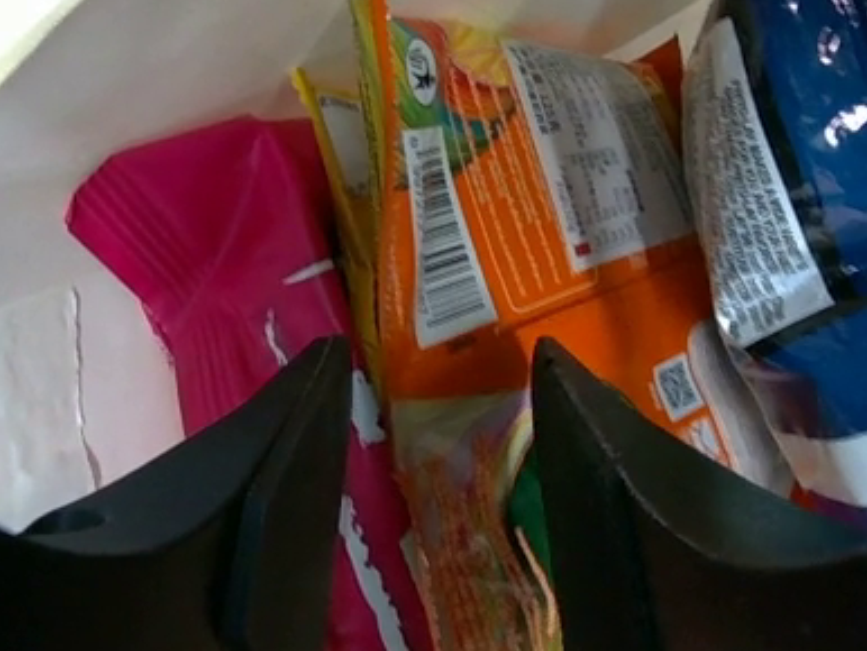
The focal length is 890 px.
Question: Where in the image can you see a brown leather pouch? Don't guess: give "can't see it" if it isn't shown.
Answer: can't see it

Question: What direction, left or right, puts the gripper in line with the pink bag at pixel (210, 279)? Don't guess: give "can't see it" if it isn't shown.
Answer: Left.

